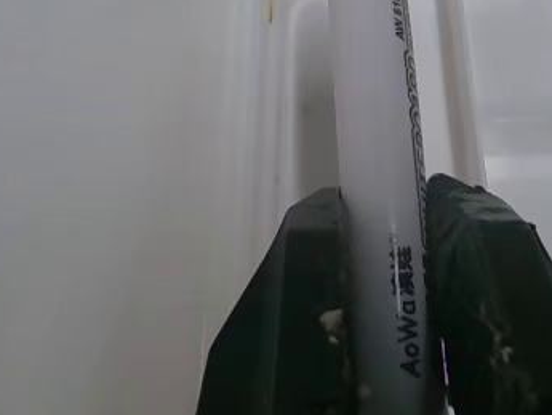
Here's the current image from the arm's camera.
Q1. What's nearer the camera in this picture, the white barrel near x=368, y=84 or the surface at x=469, y=314?
A1. The surface at x=469, y=314.

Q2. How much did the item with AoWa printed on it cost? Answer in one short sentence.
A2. I can't tell its price from the photo.

Q3. distance from the surface at x=469, y=314 to the white barrel near x=368, y=84? I need it in centimeters.
A3. 4.2 cm.

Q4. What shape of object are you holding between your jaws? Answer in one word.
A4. Cylinder

Q5. Distance from camera to the surface at x=428, y=18: does it exceed 7 cm?
A5. Yep.

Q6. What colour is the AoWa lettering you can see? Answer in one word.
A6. Black

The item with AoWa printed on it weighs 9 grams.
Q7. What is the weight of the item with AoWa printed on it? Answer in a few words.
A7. 9 grams

